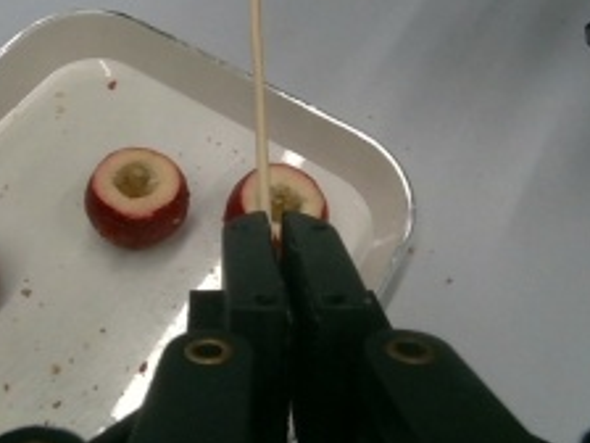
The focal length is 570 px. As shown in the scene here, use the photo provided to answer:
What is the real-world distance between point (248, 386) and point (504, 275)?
0.487 feet

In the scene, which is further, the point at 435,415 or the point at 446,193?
the point at 446,193

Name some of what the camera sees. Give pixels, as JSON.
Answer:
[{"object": "thin wooden skewer", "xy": [256, 83]}]

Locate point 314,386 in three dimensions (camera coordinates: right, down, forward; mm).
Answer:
(2, 22, 76)

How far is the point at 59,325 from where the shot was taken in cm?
16.0

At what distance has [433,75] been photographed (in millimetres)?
235

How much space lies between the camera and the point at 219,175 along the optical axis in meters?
0.19

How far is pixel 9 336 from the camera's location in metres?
0.16

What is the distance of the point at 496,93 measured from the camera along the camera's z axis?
0.765 feet

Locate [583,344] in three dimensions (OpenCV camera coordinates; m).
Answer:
(0.086, 0.037, 0.185)

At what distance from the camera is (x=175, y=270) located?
0.17 meters

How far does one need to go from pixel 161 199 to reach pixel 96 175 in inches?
0.84

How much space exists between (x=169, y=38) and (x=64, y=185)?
6.4 cm

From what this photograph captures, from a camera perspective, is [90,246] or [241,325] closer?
[241,325]

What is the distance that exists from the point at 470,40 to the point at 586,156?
65 mm

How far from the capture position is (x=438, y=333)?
0.18m

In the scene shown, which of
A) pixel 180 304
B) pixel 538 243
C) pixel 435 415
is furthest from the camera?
pixel 538 243

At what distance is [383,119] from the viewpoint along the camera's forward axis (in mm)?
220
